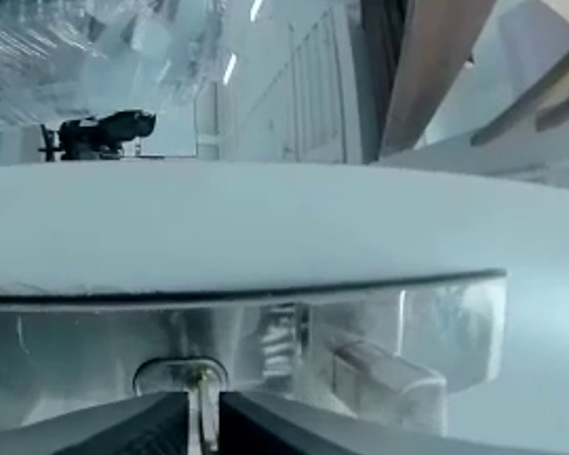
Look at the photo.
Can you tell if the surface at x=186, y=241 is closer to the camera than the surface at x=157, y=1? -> yes
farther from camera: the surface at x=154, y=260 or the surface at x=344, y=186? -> the surface at x=344, y=186
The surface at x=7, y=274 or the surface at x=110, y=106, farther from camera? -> the surface at x=110, y=106
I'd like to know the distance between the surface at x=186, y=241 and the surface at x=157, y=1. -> roughly 726mm
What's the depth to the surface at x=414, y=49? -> roughly 854mm
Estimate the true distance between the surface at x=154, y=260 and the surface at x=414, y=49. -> roughly 1006mm
